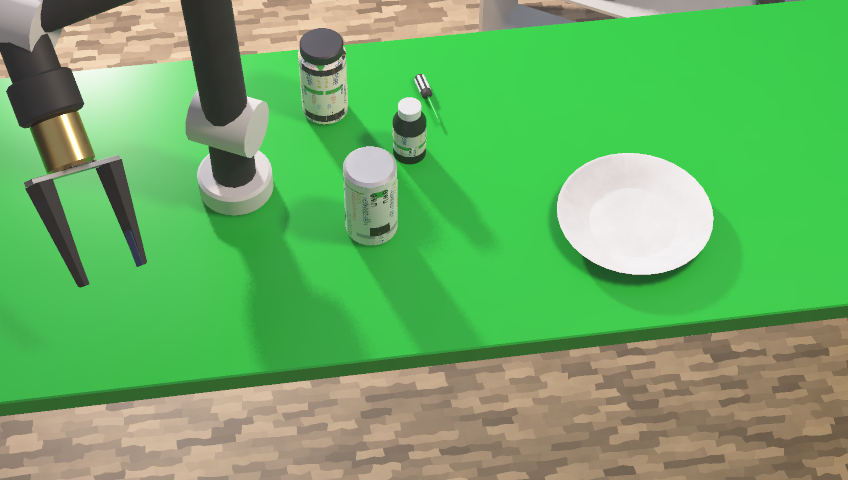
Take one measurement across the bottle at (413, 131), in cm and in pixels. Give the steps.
True size ≈ 4.1 cm
Edge pixels: (393, 131), (425, 131)
Size in the image = 425 − 393 = 32 px
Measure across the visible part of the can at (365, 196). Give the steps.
True size ≈ 6.3 cm
Edge pixels: (344, 197), (396, 195)
Size in the image = √((396 − 344)² + (197 − 195)²) = 52 px
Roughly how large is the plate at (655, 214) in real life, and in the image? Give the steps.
True size ≈ 19.6 cm
Edge pixels: (557, 214), (712, 214)
Size in the image = 712 − 557 = 155 px
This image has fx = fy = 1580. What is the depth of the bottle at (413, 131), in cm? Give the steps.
Distance from the camera = focal length × true size / size in the image = 1580 × 4.1 / 32 = 202.4 cm
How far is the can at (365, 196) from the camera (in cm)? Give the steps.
Distance from the camera = focal length × true size / size in the image = 1580 × 6.3 / 52 = 191.4 cm
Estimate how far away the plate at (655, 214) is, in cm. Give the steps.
Distance from the camera = focal length × true size / size in the image = 1580 × 19.6 / 155 = 199.8 cm
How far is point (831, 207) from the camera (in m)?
2.038
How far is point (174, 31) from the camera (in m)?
3.353
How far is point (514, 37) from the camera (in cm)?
222.3
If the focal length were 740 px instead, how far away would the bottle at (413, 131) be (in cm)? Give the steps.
Distance from the camera = focal length × true size / size in the image = 740 × 4.1 / 32 = 94.8 cm
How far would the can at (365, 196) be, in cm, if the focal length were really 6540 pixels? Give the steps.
Distance from the camera = focal length × true size / size in the image = 6540 × 6.3 / 52 = 792.3 cm
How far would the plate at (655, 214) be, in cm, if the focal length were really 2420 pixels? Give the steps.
Distance from the camera = focal length × true size / size in the image = 2420 × 19.6 / 155 = 306.0 cm
